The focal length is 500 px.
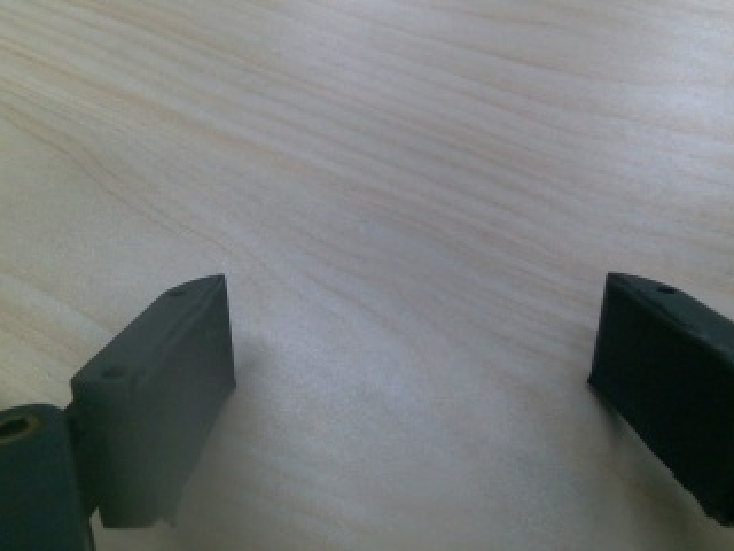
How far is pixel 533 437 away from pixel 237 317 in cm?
6.6

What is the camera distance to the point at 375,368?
104mm

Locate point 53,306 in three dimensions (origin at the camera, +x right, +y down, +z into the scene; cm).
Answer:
(-7.1, 0.7, 11.2)

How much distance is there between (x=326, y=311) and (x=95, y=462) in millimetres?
57

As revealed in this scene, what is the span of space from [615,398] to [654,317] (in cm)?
2.4

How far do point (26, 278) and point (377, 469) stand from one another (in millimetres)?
92

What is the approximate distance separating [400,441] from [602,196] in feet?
0.26

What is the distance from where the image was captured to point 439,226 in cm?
12.1

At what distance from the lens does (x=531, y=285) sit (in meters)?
0.11

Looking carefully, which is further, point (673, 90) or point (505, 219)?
point (673, 90)

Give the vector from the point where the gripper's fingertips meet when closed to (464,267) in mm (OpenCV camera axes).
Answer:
(13, -10, 3)

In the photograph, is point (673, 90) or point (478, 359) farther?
point (673, 90)

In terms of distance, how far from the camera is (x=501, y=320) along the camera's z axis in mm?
109

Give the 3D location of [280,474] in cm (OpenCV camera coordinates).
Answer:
(-1.6, 3.8, 9.4)

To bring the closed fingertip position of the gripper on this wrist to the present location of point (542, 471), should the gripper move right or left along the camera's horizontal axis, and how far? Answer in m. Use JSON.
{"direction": "right", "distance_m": 0.024}

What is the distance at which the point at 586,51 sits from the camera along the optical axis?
0.15m

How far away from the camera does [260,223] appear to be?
12.2 cm

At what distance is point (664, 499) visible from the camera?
0.299 ft

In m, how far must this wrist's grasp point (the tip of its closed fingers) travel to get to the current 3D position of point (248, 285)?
0.04

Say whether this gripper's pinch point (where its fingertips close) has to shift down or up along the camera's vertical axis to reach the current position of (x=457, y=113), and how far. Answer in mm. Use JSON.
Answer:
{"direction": "up", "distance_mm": 54}

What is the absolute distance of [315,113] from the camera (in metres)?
0.14

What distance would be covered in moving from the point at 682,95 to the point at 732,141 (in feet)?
0.07

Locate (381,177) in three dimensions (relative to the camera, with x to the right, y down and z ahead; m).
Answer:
(0.004, -0.025, 0.129)

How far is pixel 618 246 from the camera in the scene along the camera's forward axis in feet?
0.39

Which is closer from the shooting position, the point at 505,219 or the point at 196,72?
the point at 505,219

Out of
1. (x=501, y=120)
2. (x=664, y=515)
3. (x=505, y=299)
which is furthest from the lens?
(x=501, y=120)

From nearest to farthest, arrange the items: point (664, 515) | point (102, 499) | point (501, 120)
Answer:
1. point (102, 499)
2. point (664, 515)
3. point (501, 120)
